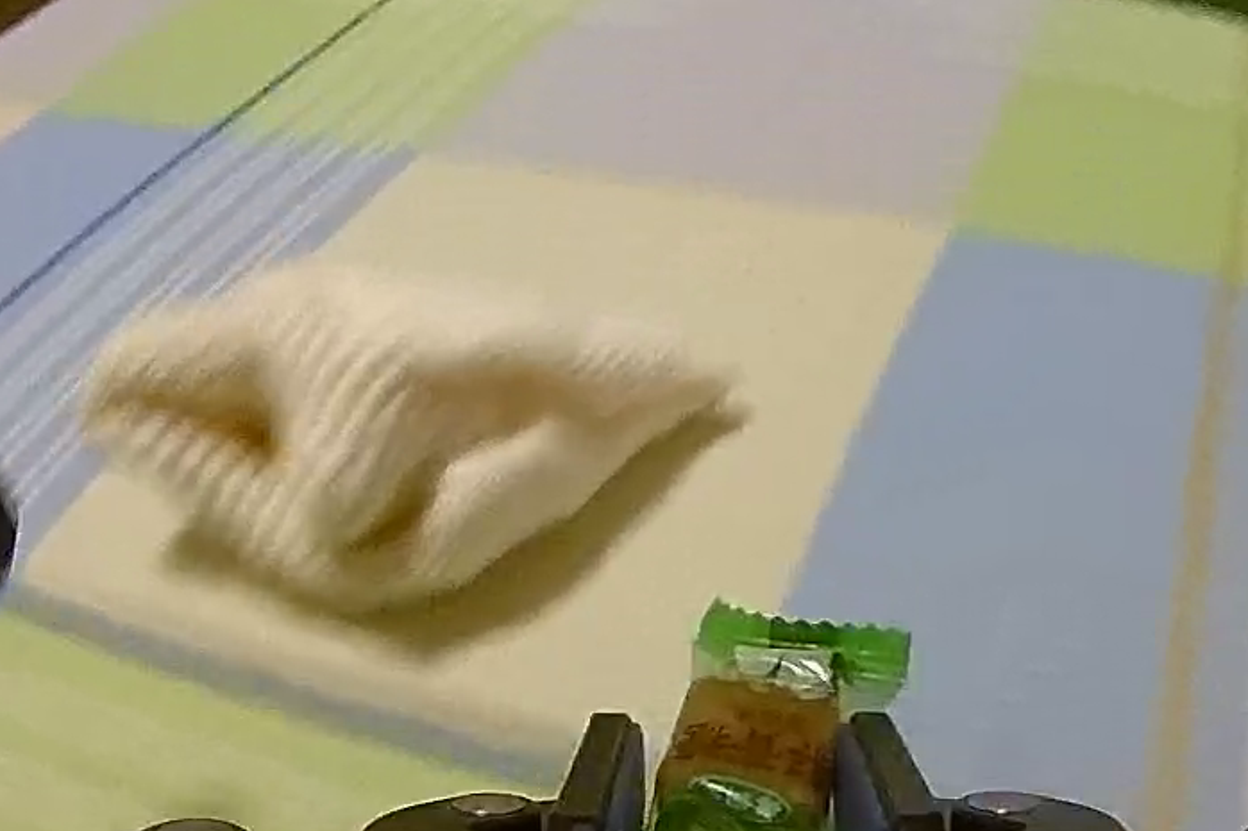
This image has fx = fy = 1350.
* **the white cloth vs the small green packet near x=775, y=685 nearer:** The small green packet
* **estimated width of the white cloth:** 56mm
